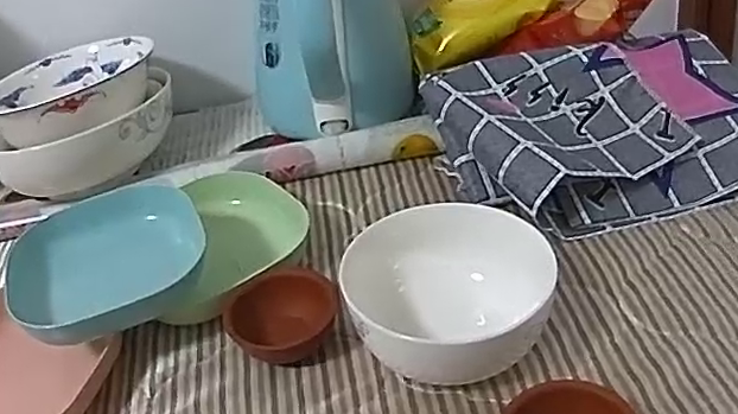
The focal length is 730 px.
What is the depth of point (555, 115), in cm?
57.8
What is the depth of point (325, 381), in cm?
42.7
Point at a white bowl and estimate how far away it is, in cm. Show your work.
Location: (447, 293)
Opposite edges: (341, 294), (557, 294)
Size in the image = 557 - 341 = 216 px
Physical size ≈ 12.1 cm
Depth = focal length × physical size / size in the image = 730 × 12.1 / 216 = 40.9 cm
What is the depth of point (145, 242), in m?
0.48
